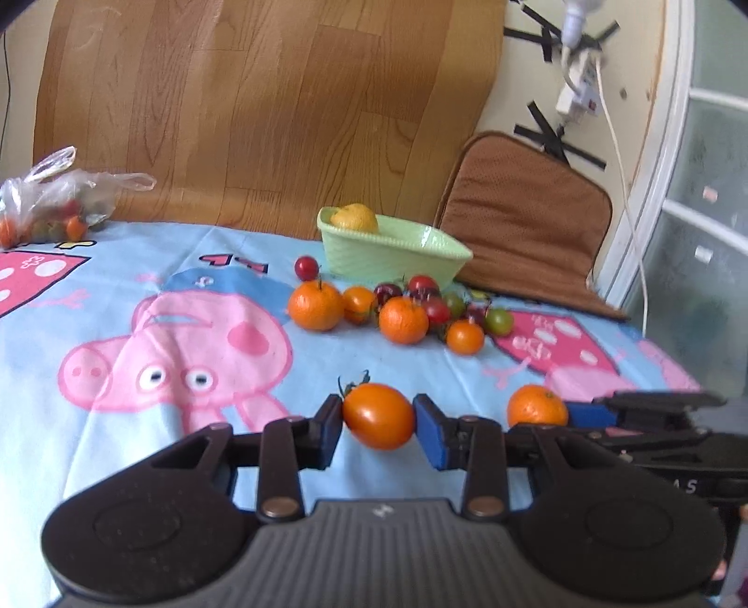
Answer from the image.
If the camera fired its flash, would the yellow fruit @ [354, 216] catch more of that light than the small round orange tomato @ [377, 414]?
no

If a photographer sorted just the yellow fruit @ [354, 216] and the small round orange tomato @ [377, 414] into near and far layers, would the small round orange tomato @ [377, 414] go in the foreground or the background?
the foreground

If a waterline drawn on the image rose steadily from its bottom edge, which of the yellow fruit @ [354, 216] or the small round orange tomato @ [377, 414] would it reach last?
the yellow fruit

